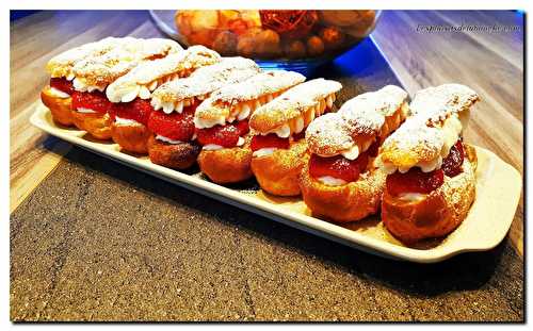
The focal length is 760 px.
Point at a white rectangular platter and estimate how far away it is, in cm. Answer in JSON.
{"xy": [354, 235], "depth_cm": 46.4}
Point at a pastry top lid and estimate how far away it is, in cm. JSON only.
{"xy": [161, 70], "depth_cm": 58.9}
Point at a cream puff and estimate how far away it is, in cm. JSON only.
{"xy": [351, 155], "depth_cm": 48.2}
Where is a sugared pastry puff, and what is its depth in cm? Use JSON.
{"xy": [430, 167], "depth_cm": 45.9}
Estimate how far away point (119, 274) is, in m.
0.48
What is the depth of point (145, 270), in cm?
48.6
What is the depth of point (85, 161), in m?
0.63
